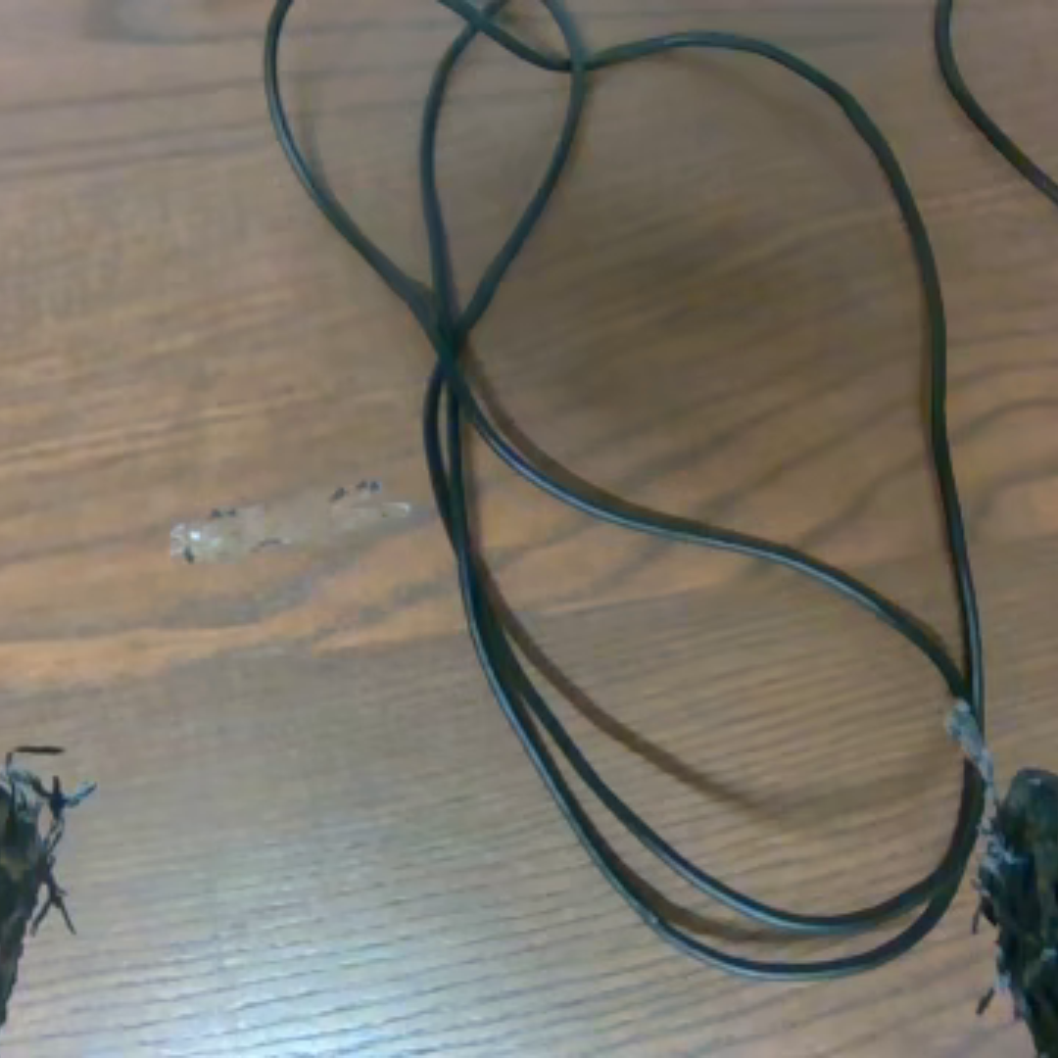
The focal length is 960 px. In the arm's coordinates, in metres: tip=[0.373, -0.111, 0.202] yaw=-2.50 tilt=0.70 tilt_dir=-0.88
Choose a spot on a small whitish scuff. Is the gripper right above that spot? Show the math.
Small whitish scuff: at (318, 515)
Where the gripper would land: (521, 815)
Error right in the picture ≈ -0.068 m
Error up in the picture ≈ 0.097 m
Picture right, in the arm's axes = (cos(yaw), sin(yaw)) = (cos(-2.50), sin(-2.50)) = (-0.801, -0.598)
Picture up, in the arm's axes = (-sin(yaw), cos(yaw)) = (0.598, -0.801)
Move = error right * picture right + error up * picture up = -0.068 * (-0.801, -0.598) + 0.097 * (0.598, -0.801) = (0.112, -0.037) m
New position = tip + move = (0.373, -0.111) + (0.112, -0.037) = (0.485, -0.148) m
Length of the move = sqrt(0.112^2 + (-0.037)^2) = 0.118 m
Lined up (within 0.02 m)? 0.118 >= 0.02, so no
